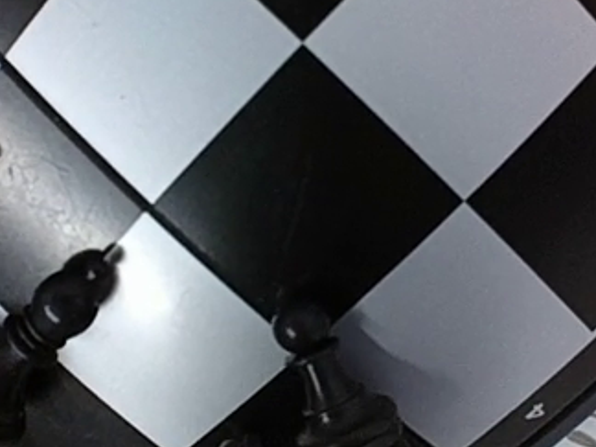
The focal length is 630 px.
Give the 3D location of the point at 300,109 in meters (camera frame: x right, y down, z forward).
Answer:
(0.000, -0.015, 0.084)

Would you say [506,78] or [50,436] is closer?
[506,78]

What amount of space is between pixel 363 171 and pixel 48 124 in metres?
0.046

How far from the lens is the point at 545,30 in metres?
0.079

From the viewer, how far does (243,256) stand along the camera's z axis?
9.1cm

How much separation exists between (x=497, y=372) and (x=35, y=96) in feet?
0.268

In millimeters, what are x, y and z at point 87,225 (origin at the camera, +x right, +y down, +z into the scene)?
(-32, 1, 91)

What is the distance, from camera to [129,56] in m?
0.083

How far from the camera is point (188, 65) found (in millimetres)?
83

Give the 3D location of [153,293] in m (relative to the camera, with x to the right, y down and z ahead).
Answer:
(-0.022, 0.011, 0.093)

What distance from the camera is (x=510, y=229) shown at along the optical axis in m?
0.087

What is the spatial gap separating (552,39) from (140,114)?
0.192 feet

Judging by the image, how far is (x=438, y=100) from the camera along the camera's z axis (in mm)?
82

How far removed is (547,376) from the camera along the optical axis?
9.4 centimetres

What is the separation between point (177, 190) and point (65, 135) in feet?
0.061

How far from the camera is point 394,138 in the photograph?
84mm

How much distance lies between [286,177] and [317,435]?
1.44 inches

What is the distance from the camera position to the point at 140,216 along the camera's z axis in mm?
90
